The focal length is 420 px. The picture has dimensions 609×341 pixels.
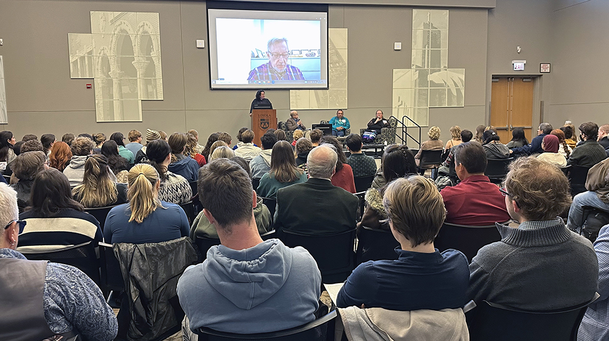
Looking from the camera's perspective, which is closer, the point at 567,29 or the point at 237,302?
the point at 237,302

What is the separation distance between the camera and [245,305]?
127 cm

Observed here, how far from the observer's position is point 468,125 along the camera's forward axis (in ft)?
40.6

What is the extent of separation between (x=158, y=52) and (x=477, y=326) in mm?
10502

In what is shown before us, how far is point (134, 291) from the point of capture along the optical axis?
7.29ft

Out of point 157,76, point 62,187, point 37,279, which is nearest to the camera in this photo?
point 37,279

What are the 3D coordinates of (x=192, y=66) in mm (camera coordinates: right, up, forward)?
(-2823, 2638, 10664)

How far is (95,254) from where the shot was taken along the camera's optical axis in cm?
236

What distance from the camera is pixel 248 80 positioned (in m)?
10.9

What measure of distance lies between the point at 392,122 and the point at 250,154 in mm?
6637

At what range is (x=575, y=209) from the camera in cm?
271

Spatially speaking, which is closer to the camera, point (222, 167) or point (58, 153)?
point (222, 167)

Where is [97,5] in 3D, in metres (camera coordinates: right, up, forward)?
(-4.94, 3.93, 10.08)

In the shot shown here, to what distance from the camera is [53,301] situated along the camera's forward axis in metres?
1.18

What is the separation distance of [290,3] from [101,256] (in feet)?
32.0

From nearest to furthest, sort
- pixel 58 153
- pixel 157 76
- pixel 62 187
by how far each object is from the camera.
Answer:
1. pixel 62 187
2. pixel 58 153
3. pixel 157 76

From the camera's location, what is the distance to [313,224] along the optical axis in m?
2.55

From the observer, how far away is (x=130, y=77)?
1036 cm

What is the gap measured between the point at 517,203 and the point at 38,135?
36.9ft

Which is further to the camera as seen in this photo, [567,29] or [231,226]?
[567,29]

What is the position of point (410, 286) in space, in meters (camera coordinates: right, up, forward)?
(0.34, -0.37, 1.34)

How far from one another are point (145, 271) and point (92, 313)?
37.1 inches

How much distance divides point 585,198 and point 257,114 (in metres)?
8.03
